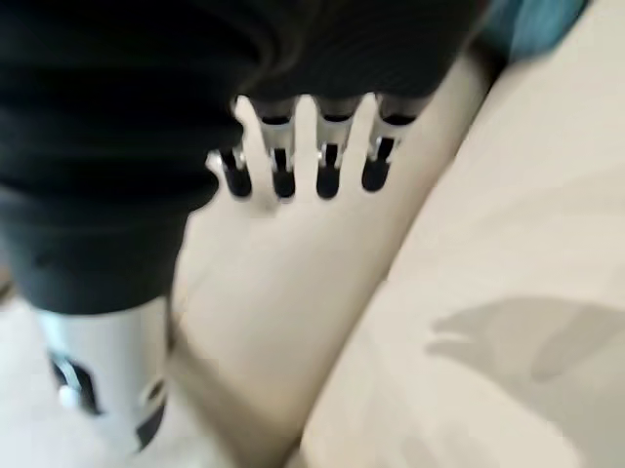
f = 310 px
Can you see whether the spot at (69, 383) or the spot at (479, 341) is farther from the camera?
spot at (479, 341)
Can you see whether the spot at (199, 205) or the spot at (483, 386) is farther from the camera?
spot at (483, 386)
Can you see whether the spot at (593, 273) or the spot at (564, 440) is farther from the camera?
spot at (593, 273)
